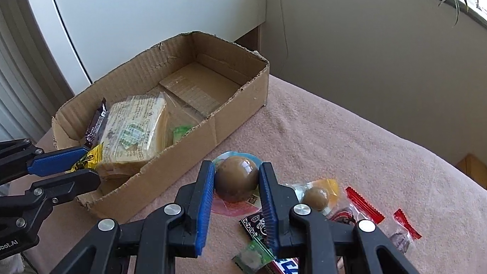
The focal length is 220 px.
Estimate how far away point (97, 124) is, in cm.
24.2
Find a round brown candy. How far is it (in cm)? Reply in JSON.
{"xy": [237, 173], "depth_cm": 11.3}
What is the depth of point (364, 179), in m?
0.213
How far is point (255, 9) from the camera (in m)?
0.673
